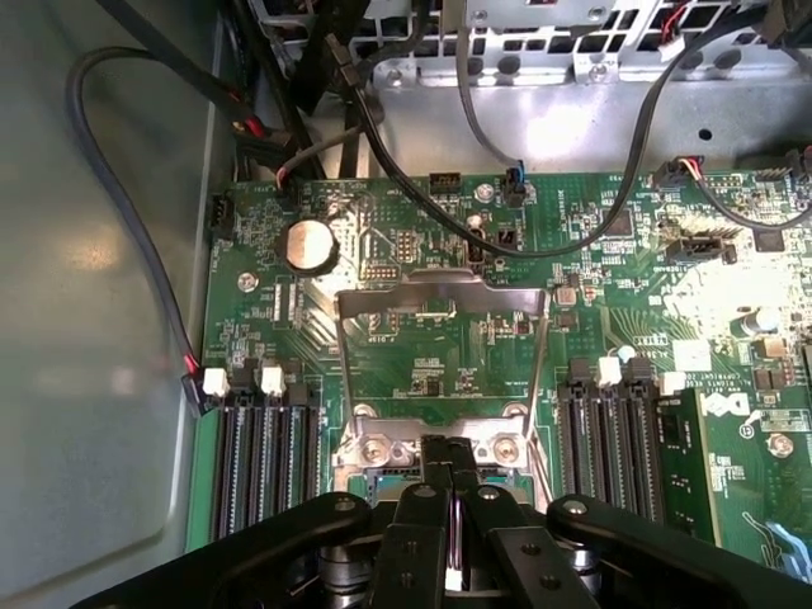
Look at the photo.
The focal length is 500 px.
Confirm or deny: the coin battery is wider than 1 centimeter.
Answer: Yes
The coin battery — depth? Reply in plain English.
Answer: Looks like 19.4 centimeters.
